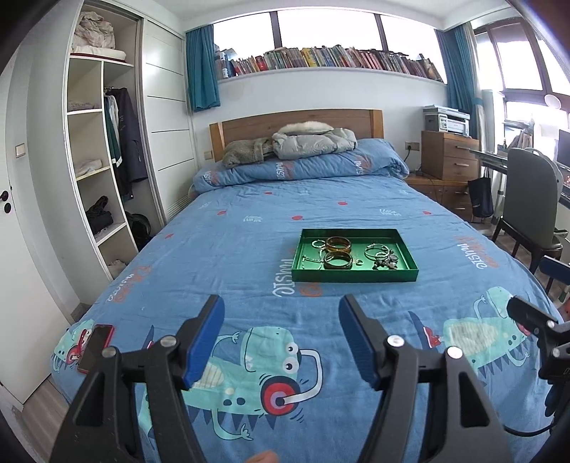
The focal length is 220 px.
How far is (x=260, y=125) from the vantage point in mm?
1747

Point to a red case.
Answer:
(96, 347)

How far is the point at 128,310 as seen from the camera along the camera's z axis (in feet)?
1.535

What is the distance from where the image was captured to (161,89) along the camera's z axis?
124.7 cm

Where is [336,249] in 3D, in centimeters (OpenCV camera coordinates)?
(14.7, 2.5, 58.5)

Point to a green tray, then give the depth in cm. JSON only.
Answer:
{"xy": [354, 276], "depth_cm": 46.5}

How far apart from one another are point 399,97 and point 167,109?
208.8cm

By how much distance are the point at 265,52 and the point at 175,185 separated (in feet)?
4.900

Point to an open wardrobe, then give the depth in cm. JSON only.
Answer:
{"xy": [103, 160], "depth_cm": 93.1}

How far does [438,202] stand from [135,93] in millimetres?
2587

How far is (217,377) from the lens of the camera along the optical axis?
0.308 m

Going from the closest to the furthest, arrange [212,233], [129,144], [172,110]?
[212,233] < [129,144] < [172,110]

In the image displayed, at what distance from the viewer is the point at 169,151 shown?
4.900ft

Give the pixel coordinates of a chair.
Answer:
[527, 199]

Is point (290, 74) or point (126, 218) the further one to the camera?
point (290, 74)

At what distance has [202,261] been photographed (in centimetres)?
64.1

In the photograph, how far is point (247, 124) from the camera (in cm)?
174.7

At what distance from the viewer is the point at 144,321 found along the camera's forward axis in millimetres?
429

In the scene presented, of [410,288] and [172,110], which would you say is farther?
[172,110]

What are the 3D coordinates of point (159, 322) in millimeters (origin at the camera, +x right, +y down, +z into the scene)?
(-287, 191, 426)

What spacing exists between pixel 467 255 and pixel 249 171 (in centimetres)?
134.7
